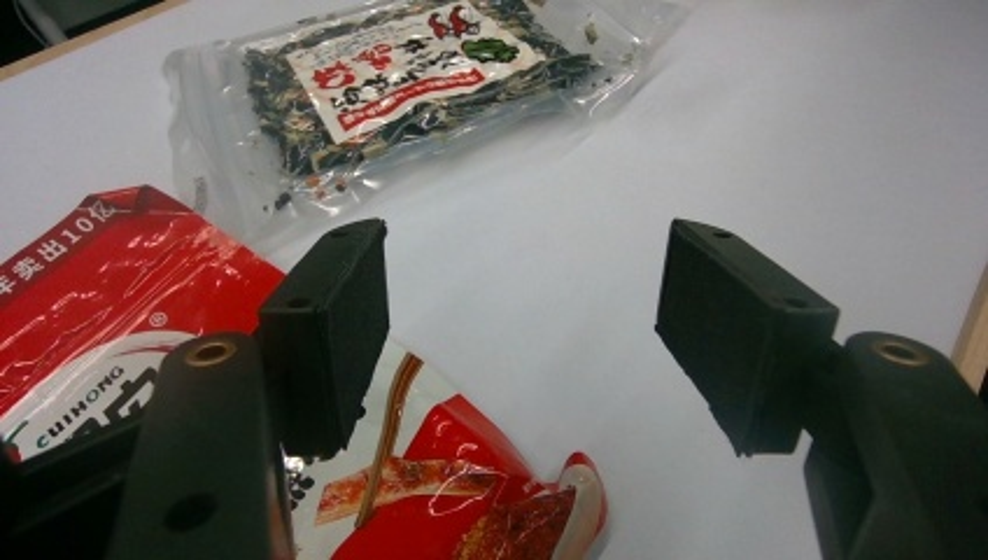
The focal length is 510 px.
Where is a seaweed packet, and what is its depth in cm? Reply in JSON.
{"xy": [318, 101], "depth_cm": 26.0}
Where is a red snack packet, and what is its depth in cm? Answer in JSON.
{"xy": [136, 281], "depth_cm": 18.0}
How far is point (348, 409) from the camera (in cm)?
8.6
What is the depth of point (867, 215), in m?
0.211
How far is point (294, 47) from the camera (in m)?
0.298
